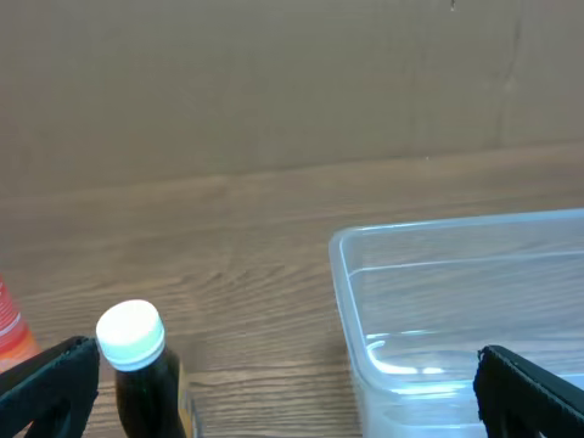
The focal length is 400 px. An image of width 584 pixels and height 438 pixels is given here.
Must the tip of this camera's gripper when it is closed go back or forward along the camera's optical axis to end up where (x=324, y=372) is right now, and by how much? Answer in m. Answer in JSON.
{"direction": "forward", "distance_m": 0.195}

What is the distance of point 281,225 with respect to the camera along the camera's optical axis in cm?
47.3

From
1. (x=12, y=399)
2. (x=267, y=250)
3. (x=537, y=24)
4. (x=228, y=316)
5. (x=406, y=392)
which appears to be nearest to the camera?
(x=12, y=399)

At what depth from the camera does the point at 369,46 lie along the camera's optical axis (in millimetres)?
549

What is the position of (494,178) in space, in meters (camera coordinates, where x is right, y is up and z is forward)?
(0.277, 0.056, 0.544)

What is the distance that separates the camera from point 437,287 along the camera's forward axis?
0.974 ft

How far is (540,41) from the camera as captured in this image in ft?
1.85

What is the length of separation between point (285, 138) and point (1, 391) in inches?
22.04

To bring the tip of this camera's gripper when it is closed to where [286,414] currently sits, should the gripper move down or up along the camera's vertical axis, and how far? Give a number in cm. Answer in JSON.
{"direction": "down", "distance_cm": 9.7}

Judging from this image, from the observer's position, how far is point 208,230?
0.48 metres

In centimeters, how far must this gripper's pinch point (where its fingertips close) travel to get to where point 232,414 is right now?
20.0

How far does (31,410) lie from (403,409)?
0.14 meters

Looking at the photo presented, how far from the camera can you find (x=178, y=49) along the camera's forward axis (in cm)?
53.0

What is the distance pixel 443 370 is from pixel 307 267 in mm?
161

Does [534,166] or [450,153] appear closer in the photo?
[534,166]

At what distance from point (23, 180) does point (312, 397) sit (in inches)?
22.45

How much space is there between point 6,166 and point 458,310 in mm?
645

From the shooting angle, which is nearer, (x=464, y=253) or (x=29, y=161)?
(x=464, y=253)

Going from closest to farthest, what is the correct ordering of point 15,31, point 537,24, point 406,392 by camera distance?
1. point 406,392
2. point 15,31
3. point 537,24

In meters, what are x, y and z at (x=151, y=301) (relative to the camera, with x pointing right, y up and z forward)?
(-0.133, -0.078, 0.371)

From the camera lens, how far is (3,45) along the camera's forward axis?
50.9 centimetres

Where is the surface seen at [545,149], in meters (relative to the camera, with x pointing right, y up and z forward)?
(0.395, 0.109, 0.617)

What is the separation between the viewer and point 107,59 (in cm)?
52.8

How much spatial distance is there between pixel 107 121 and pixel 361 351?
528 millimetres

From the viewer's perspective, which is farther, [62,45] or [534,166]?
[534,166]

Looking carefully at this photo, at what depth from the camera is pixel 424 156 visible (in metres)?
0.63

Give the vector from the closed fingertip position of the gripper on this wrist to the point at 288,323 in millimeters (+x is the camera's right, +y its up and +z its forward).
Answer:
(0, -54, 240)
